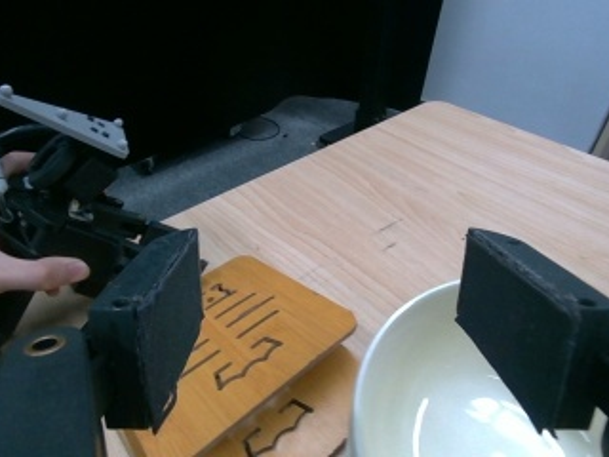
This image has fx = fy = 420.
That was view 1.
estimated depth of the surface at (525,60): 144 cm
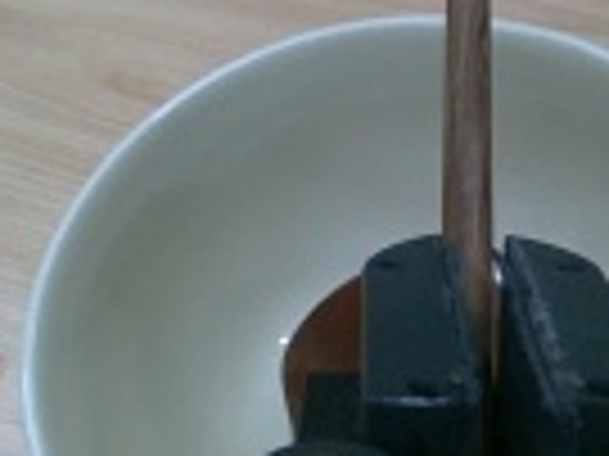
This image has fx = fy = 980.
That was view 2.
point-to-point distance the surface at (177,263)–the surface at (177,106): 3 cm
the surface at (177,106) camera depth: 18 cm
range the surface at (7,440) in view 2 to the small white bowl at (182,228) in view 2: 8 cm
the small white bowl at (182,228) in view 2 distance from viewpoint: 19 cm
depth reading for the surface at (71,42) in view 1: 105 cm
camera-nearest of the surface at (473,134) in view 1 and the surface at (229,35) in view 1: the surface at (473,134) in view 1
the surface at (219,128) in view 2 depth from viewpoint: 18 cm
